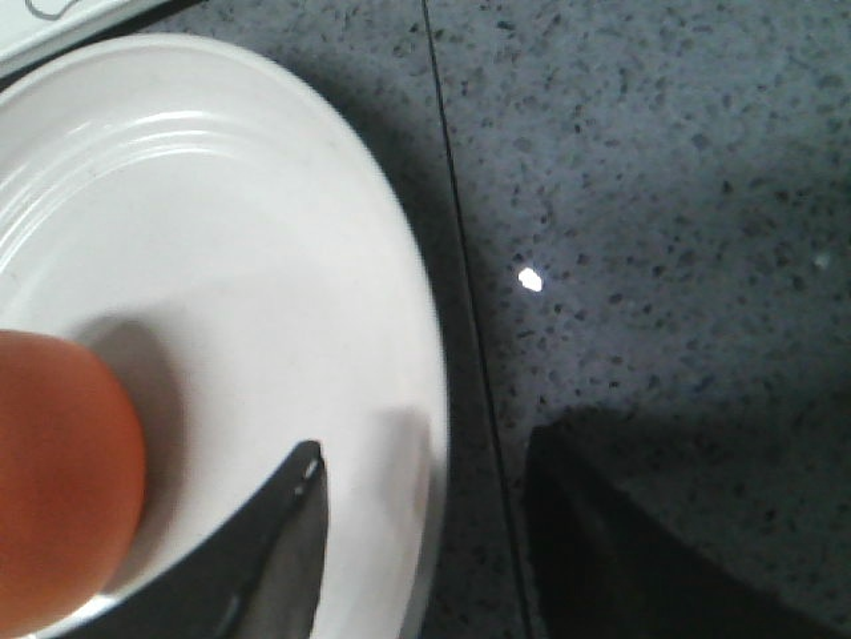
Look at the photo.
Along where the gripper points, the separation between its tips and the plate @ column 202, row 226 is 7.4 centimeters.
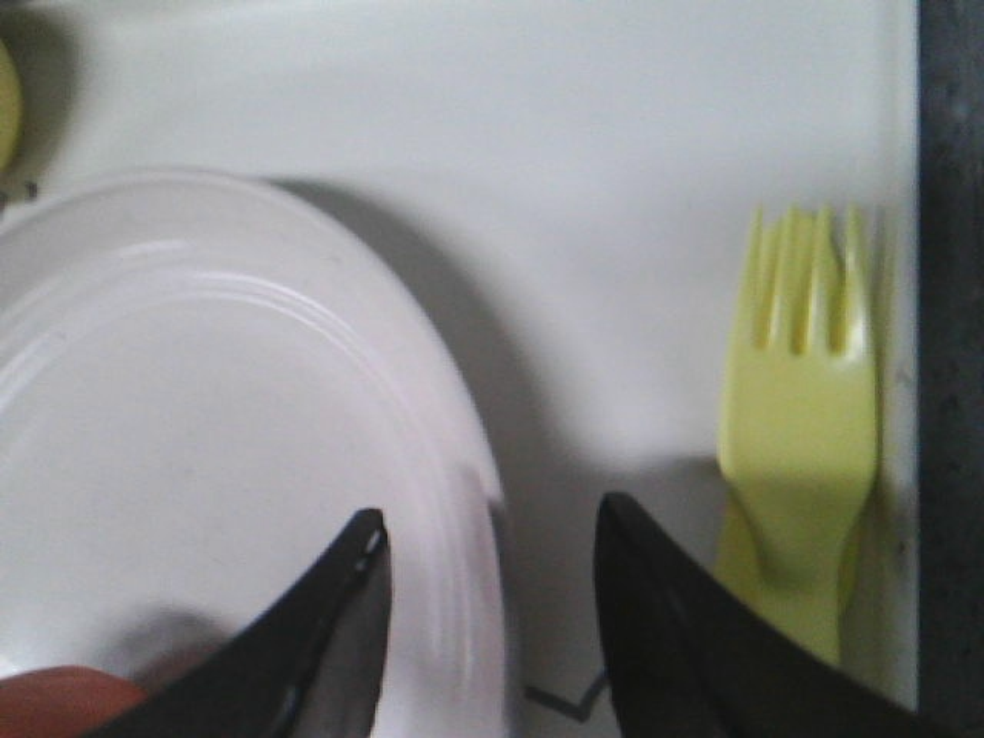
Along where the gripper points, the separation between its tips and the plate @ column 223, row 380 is 6.9 centimeters.
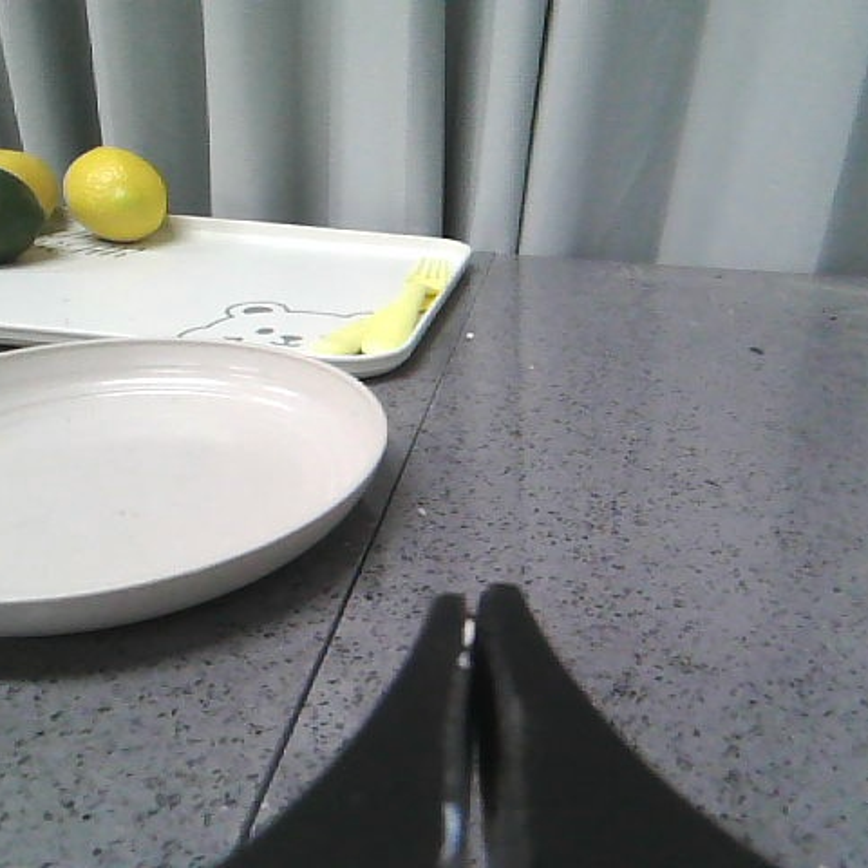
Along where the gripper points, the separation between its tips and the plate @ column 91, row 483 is 20.1 centimeters.
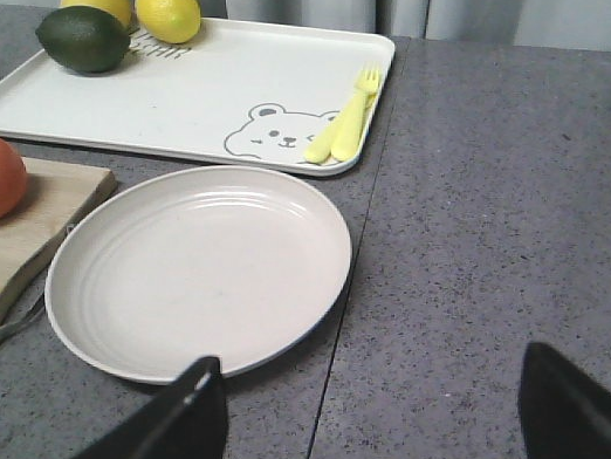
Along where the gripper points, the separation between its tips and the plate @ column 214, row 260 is 29.0 centimeters.
